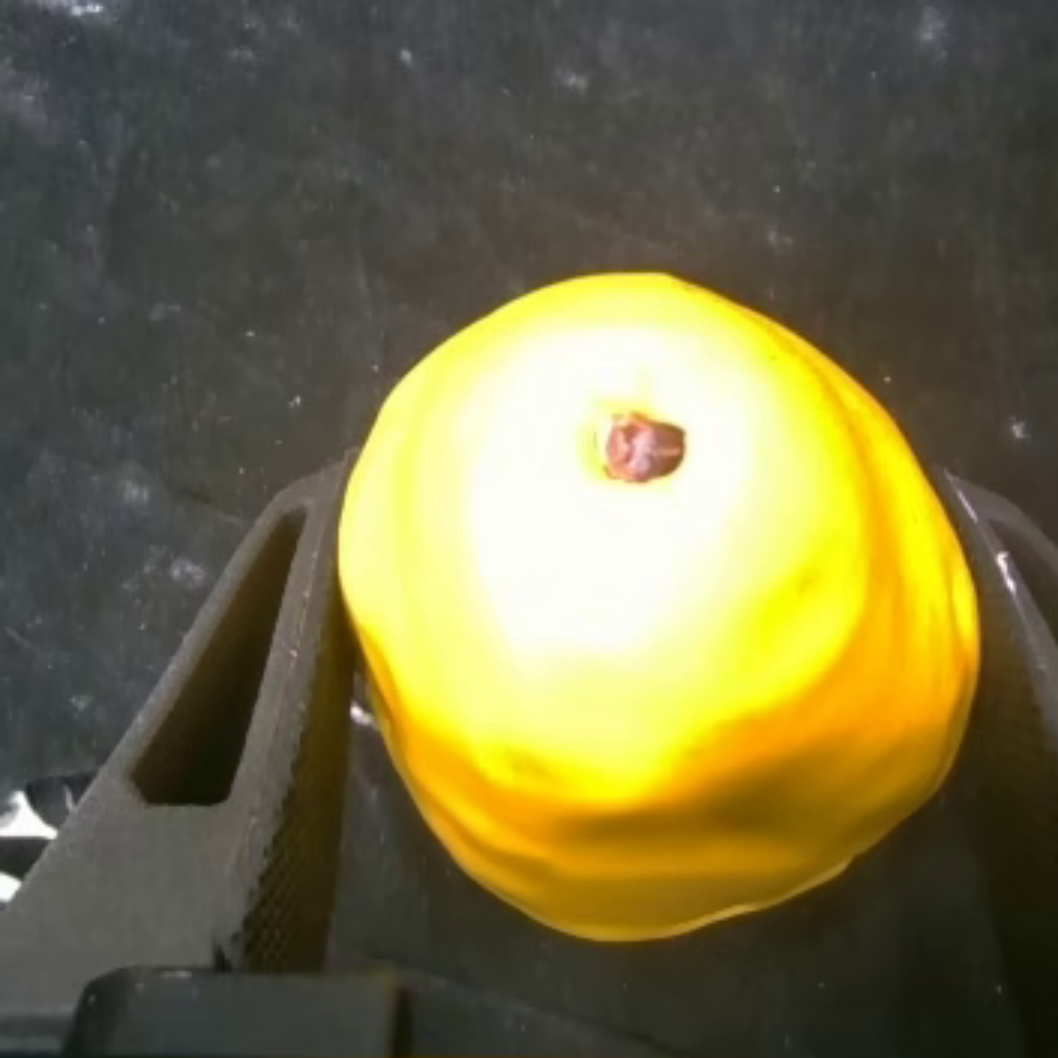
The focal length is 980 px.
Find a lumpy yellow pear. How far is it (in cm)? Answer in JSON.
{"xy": [657, 594], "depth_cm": 7.3}
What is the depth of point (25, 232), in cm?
13.1
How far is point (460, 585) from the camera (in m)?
0.080
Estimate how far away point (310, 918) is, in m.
0.092
